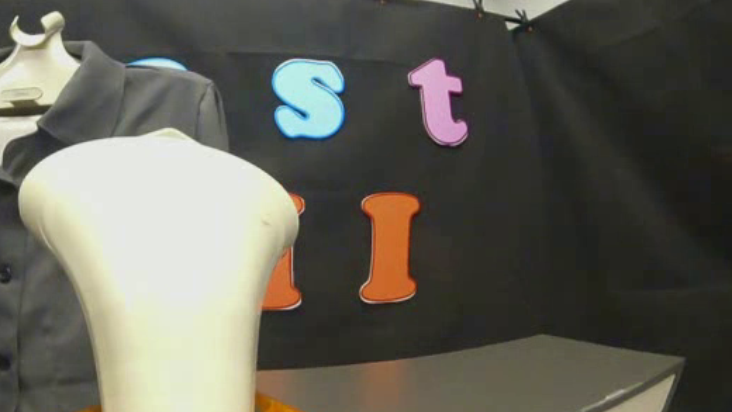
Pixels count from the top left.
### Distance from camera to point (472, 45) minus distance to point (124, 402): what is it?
about 1.46 m

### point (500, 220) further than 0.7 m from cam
yep

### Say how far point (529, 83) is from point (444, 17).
about 0.41 m

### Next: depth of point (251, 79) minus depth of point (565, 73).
about -0.24 m

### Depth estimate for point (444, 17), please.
about 1.54 m

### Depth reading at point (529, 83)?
about 1.62 m

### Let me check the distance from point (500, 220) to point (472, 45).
about 0.69 m

